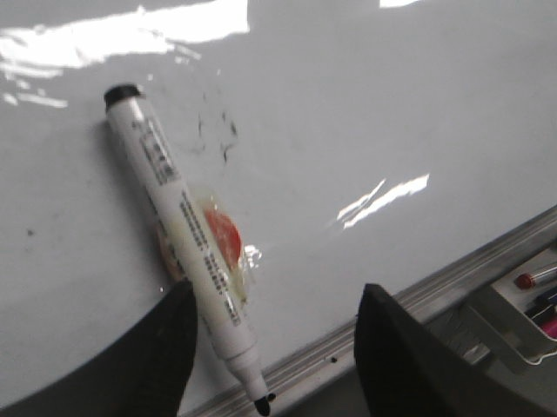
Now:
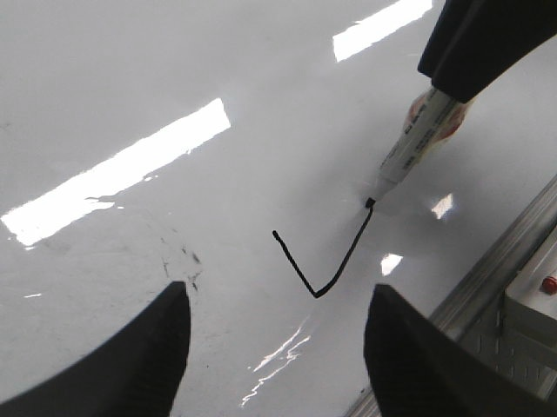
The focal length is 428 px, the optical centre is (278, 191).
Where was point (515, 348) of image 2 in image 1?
[466, 324]
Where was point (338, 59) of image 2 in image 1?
out of view
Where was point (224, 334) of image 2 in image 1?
[242, 215]
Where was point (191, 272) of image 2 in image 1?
[224, 141]
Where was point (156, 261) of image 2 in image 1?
[192, 117]
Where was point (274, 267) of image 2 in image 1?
[307, 166]
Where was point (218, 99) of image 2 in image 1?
out of view
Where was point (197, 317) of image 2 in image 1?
[219, 188]
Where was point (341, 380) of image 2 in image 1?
[339, 296]
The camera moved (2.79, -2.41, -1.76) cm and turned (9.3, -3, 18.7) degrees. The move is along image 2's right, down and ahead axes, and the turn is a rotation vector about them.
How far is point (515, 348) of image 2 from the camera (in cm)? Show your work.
In image 1: (466, 324)
Lens distortion: small
Corrected for the turn = (466, 324) rotated by (-9.3, 3, -18.7) degrees = (552, 329)
Parallax in x = 552 - 515 = 37 px
Pixels from centre = 552 - 278 = 274 px
Depth = (focal length * move right - pixels from centre * move ahead) / parallax = (428 * 2.79 - 274 * (-1.76)) / 37 = (1194.12 - (-482.24)) / 37 = 1676.36 / 37 = 45.3 cm
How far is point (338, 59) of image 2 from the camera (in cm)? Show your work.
In image 1: out of view, so can't triangulate
Estimated depth: about 30.0 cm
